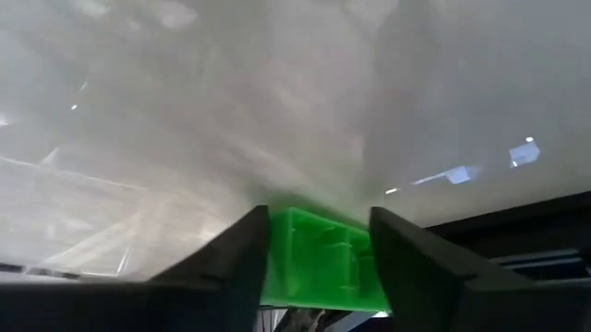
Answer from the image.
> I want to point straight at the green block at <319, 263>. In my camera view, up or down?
down
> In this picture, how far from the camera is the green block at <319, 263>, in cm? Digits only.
10
